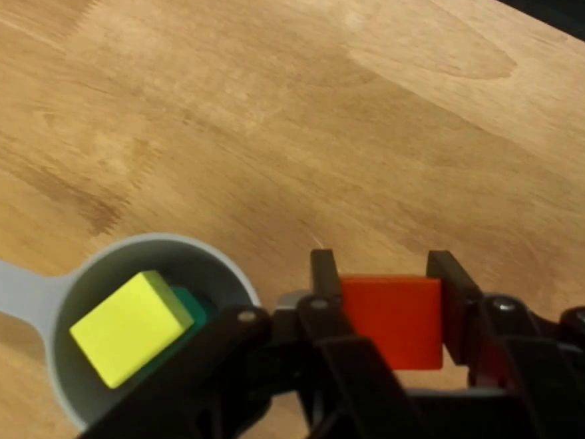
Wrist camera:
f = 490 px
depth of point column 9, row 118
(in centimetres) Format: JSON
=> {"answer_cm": 27.3}
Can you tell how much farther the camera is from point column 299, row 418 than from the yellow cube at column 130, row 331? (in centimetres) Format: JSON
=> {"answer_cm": 5.2}
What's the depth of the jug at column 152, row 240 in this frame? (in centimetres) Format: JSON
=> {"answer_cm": 19.6}
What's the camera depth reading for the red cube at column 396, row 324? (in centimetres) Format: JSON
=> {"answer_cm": 15.0}
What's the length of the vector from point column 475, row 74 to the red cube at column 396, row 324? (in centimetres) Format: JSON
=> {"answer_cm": 17.4}
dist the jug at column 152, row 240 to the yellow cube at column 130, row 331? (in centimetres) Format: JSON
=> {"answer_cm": 3.6}
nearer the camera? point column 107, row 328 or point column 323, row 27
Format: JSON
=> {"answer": "point column 107, row 328"}
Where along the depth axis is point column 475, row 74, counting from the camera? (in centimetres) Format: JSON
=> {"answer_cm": 26.6}
